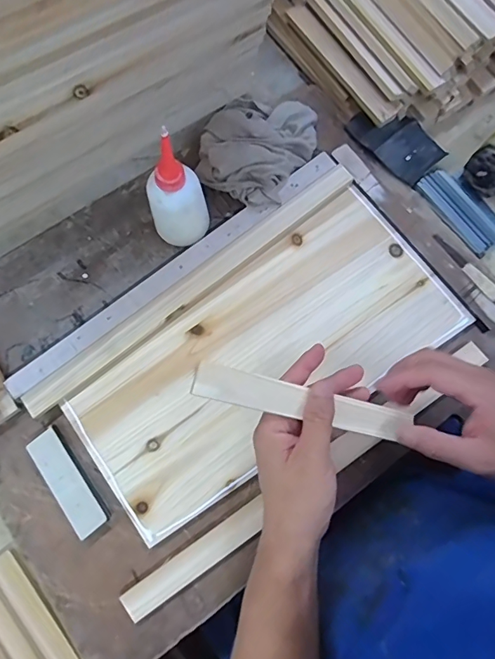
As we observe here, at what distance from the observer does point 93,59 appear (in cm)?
38.2

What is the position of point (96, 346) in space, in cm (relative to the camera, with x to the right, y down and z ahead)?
(-16.4, 1.8, 46.8)

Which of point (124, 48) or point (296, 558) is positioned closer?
point (296, 558)

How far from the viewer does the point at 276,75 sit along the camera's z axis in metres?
0.60

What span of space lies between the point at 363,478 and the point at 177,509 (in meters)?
0.19

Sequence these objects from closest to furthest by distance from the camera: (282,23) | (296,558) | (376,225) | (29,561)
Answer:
(296,558)
(29,561)
(376,225)
(282,23)

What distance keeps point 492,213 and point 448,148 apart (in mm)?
103

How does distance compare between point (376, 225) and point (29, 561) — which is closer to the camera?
point (29, 561)

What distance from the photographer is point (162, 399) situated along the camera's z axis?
45.9cm

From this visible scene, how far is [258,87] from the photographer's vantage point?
1.910ft

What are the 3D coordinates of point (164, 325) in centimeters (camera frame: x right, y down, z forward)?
(-9.3, -0.5, 47.8)

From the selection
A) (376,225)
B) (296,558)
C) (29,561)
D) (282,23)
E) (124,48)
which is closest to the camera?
(296,558)

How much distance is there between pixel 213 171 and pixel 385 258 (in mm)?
231

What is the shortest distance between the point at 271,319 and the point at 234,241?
0.10m

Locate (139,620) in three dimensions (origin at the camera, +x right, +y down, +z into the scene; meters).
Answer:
(-0.103, 0.278, 0.411)

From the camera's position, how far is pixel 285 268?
0.50m

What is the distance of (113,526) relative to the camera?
0.43 meters

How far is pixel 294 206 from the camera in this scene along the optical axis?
1.707ft

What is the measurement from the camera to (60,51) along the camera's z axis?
36.3 centimetres

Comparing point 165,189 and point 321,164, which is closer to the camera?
point 165,189

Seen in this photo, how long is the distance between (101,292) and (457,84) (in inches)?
20.17

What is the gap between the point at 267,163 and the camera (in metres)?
0.49

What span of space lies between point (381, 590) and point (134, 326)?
0.34m
